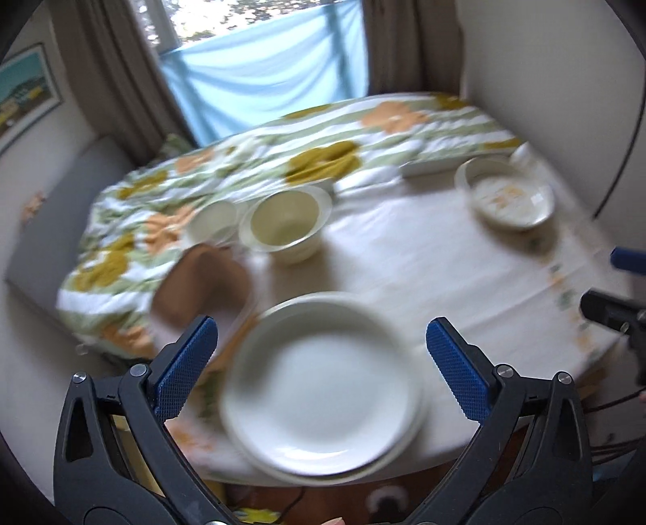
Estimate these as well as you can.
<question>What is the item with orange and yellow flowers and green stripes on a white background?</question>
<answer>It is bedding spread over a bed.</answer>
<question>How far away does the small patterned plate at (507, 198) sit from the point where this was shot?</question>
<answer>340 mm</answer>
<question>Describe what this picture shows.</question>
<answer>A black gripper with blue pads reaches towards a cloth-covered table holding plates and bowls, with a floral-patterned bed and a window behind it.</answer>
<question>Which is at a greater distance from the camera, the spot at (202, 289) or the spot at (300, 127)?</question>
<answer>the spot at (300, 127)</answer>
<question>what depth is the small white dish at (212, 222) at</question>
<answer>420 mm</answer>
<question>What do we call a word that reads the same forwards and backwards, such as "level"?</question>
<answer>It is called a palindrome.</answer>
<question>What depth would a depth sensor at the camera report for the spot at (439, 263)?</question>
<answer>308 mm</answer>
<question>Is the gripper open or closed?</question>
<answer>The gripper is open, with its two blue-padded fingers spread apart.</answer>
